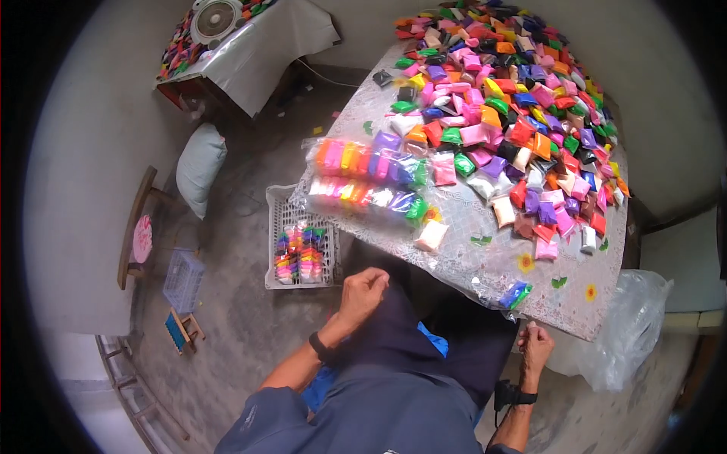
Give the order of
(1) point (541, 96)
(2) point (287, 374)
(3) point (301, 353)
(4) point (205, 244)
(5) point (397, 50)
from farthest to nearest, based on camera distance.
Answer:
(4) point (205, 244)
(5) point (397, 50)
(1) point (541, 96)
(3) point (301, 353)
(2) point (287, 374)

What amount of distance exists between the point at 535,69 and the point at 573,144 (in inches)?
9.07

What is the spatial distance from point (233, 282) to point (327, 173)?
1054 millimetres

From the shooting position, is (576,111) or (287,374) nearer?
(287,374)

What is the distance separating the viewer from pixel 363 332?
50.6 cm

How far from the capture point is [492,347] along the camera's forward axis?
1.615 feet

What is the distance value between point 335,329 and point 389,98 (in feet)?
1.939

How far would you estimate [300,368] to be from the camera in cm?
34.4

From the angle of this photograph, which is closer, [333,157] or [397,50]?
[333,157]

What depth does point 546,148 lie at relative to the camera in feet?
1.366

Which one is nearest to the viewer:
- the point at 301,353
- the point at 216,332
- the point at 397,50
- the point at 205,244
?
the point at 301,353

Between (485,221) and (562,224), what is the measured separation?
0.209 m

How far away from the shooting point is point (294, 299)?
3.633 ft

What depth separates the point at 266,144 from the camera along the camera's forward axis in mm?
1375

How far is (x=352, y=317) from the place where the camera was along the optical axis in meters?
0.393

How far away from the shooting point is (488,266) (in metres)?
0.458

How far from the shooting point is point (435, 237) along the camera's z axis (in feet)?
1.585

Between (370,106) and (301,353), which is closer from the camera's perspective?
(301,353)

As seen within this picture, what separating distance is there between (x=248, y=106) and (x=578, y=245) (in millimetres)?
1429

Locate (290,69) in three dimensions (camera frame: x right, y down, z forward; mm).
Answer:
(-610, -1079, 1245)

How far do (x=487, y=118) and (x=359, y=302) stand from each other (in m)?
0.465

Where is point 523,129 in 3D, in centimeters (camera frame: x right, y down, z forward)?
(32.9, -22.3, 42.6)

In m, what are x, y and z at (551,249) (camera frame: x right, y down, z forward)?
(0.388, 0.050, 0.422)
